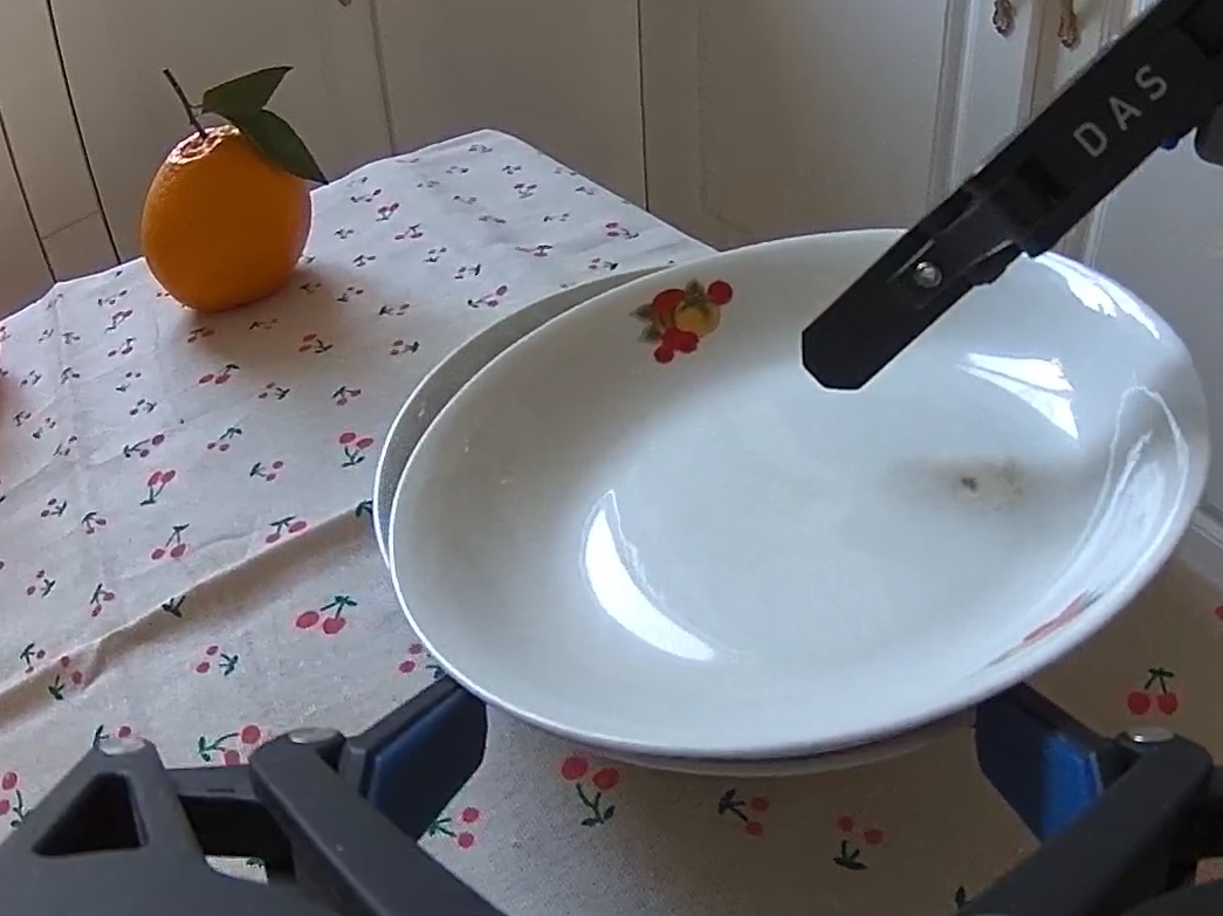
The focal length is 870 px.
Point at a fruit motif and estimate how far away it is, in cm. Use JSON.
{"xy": [689, 318], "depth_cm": 23.5}
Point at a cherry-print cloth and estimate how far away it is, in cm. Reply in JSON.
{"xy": [100, 514], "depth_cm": 24.2}
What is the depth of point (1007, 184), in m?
0.140
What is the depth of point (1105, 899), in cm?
6.3
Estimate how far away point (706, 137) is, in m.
1.127
